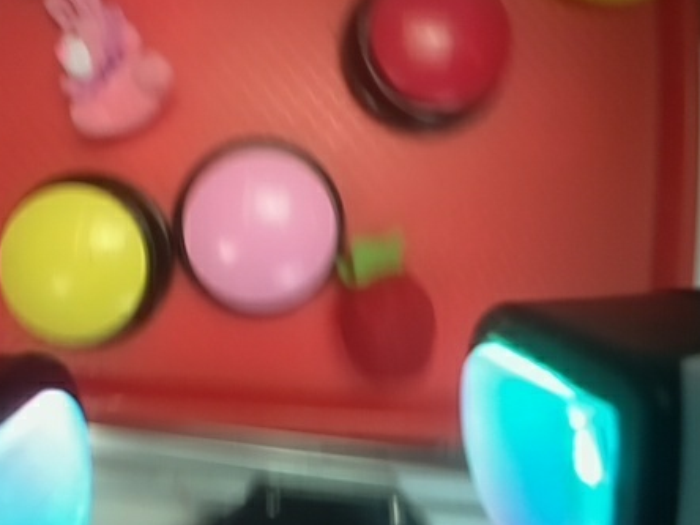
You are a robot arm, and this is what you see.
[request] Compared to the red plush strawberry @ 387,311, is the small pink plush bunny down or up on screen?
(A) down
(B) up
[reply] (B) up
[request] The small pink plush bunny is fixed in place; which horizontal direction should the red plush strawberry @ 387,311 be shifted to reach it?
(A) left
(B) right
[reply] (A) left
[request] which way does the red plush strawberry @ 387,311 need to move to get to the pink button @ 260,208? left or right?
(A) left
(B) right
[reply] (A) left
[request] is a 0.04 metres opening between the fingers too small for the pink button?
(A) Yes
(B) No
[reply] (A) Yes
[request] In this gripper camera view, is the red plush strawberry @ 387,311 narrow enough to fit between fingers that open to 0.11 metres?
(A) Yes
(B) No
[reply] (A) Yes
